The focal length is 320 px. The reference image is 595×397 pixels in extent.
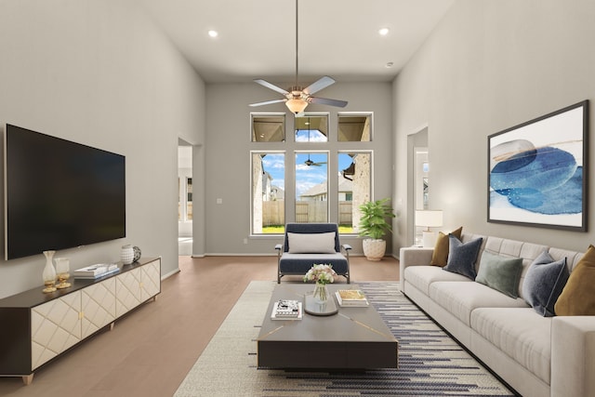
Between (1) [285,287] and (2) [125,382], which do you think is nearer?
(2) [125,382]

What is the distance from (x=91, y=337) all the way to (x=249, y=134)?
528cm

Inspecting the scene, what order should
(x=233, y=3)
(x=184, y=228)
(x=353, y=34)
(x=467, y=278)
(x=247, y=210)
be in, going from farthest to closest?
(x=184, y=228) → (x=247, y=210) → (x=353, y=34) → (x=233, y=3) → (x=467, y=278)

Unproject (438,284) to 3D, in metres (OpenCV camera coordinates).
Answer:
(1.39, 0.85, 3.11)

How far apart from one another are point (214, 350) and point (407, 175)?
5.08 metres

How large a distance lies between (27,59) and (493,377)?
4.29 metres

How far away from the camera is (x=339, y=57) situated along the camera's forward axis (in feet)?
19.9

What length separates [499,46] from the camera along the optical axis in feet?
11.2

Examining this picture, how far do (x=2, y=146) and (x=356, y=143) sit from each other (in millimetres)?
6267

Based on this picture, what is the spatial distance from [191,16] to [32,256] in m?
3.89

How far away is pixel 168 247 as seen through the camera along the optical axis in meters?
5.29

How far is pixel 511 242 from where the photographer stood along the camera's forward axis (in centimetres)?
302

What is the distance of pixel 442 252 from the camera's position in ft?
12.6

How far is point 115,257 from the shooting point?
378 centimetres

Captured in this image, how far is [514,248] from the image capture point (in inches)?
115

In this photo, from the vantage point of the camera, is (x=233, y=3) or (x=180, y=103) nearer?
(x=233, y=3)

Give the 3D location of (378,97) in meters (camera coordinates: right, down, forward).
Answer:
(1.89, -2.35, 7.31)

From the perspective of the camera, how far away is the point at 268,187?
757cm

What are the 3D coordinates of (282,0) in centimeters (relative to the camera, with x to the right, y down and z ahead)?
(-21, -275, 438)

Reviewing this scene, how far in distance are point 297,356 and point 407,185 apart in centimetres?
504

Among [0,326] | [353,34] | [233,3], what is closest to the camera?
[0,326]

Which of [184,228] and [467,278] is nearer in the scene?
[467,278]

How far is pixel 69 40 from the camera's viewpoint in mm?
3010
